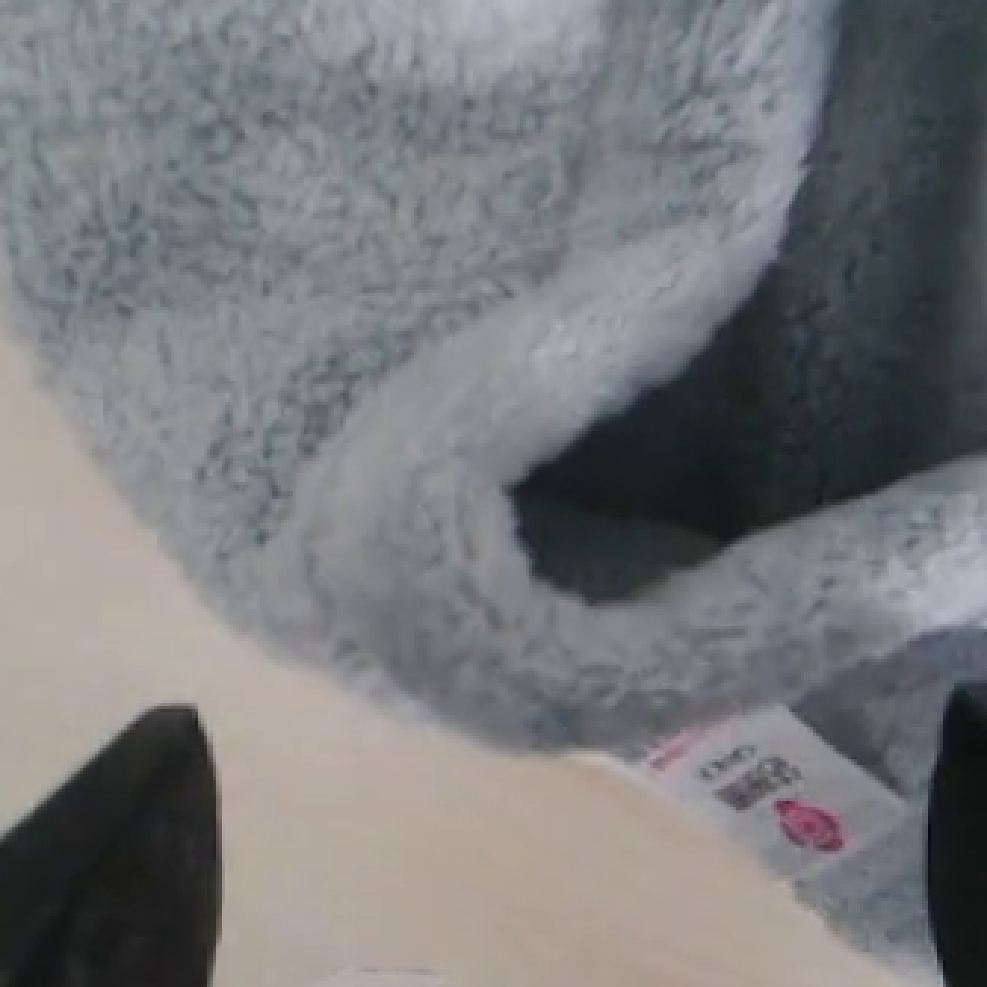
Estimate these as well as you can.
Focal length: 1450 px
1. Is the gripper going to be short of the care tag even after moving 3 cm in the direction it points? (Y/N)
Y
2. How far left or right should I steer the arm to line up with the care tag?
right by 2.6 cm
